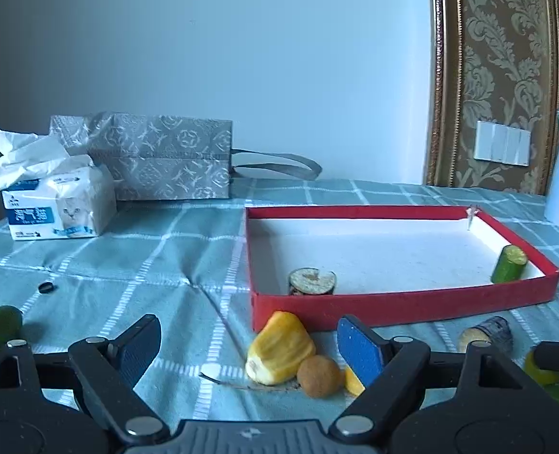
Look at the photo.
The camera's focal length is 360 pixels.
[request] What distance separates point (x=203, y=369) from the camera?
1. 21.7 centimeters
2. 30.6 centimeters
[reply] 1
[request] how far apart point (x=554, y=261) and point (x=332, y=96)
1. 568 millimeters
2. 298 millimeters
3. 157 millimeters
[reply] 1
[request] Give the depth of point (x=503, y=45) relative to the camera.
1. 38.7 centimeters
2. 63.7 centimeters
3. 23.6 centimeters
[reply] 2
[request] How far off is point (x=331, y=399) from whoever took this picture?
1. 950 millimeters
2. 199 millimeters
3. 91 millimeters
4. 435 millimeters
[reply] 2
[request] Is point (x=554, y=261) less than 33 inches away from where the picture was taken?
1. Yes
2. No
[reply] 1
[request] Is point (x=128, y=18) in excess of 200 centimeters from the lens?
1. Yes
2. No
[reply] 2
